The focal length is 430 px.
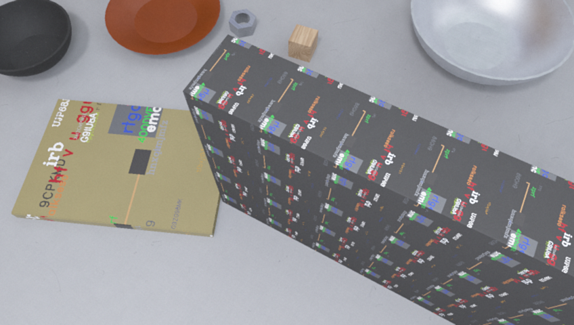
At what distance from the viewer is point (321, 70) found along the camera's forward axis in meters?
0.545

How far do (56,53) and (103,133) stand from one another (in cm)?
11.7

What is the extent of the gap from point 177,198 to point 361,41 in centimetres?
31.4

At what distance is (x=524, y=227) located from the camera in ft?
0.791

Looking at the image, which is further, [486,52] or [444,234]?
[486,52]

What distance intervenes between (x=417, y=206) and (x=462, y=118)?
0.999 feet

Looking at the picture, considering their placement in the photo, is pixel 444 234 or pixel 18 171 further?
pixel 18 171

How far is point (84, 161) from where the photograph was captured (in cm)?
47.3

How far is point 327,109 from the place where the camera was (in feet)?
0.907

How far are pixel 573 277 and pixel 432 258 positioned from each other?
3.56 inches

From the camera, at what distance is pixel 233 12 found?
1.860 ft

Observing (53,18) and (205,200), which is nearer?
(205,200)

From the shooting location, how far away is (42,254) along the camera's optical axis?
43.8cm

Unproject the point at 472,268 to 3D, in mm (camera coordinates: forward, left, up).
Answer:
(285, -124, -71)

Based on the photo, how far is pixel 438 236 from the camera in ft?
0.889

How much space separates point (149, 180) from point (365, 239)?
9.77 inches

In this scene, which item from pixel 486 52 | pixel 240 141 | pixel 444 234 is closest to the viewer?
pixel 444 234

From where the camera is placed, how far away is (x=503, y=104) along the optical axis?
0.523m

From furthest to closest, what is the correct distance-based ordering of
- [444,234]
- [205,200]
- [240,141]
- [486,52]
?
[486,52], [205,200], [240,141], [444,234]

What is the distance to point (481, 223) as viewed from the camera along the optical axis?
0.794ft

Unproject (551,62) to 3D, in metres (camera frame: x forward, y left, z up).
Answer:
(0.505, -0.313, 0.118)

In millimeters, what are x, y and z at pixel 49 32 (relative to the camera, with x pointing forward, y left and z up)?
(564, 315, 173)

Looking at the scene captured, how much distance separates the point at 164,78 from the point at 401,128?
36.2 cm
